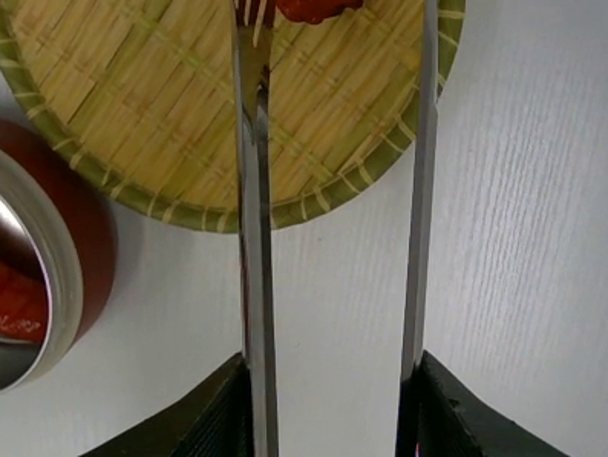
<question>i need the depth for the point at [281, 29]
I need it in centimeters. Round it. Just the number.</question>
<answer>23</answer>
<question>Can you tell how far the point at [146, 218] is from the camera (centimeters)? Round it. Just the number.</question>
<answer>28</answer>
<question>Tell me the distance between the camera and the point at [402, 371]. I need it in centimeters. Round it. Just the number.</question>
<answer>28</answer>
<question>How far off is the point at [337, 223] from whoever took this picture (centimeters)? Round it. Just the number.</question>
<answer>26</answer>
